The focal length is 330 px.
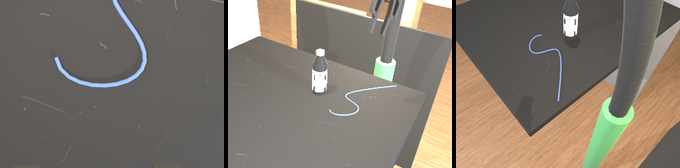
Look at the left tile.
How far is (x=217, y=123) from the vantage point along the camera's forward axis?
363mm

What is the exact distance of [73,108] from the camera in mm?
404

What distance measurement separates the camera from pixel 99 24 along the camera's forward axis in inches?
14.24

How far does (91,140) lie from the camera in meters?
0.412

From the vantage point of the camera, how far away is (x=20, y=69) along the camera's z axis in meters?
0.406

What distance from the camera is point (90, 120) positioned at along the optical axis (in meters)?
0.404

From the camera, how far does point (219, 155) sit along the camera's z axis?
37.5 cm

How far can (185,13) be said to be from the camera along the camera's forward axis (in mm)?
334
